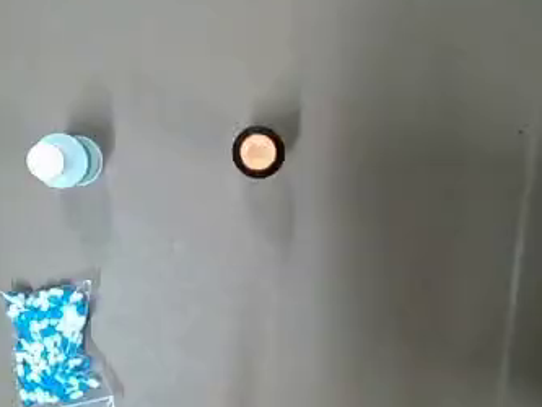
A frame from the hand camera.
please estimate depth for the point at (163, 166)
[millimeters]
around 608 millimeters
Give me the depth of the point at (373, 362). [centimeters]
around 62.5 centimeters
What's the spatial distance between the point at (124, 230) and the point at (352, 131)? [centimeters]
around 23.8 centimeters
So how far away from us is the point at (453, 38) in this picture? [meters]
around 0.605 meters
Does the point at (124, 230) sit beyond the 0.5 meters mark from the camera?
yes
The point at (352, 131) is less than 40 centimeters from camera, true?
no
